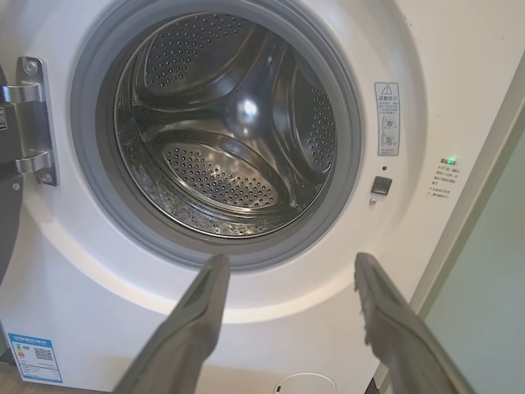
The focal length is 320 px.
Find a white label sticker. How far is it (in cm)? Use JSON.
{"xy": [385, 88], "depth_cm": 34.9}
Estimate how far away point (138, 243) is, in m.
0.44
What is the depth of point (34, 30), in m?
0.31
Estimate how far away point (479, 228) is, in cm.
42.8
